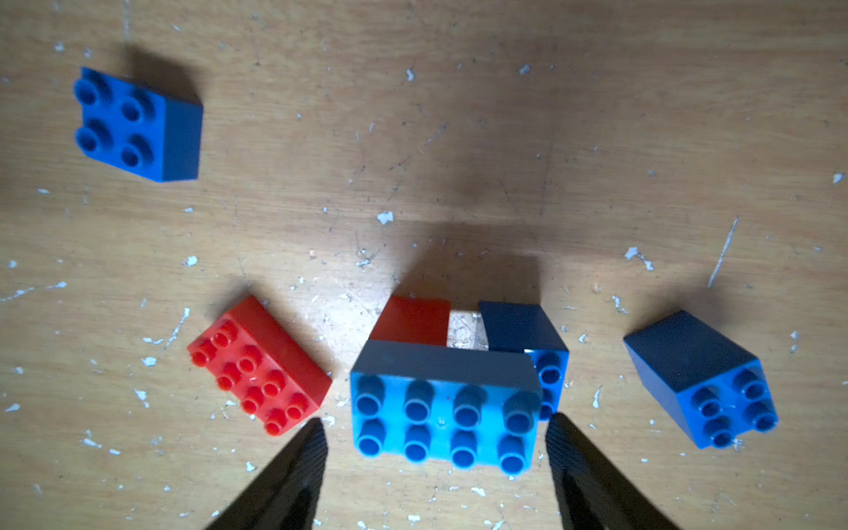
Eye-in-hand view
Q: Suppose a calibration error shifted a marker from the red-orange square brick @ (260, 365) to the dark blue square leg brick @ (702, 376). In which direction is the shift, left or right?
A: right
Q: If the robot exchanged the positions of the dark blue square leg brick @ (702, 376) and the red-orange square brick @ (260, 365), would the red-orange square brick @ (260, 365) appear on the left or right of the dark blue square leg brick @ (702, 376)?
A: right
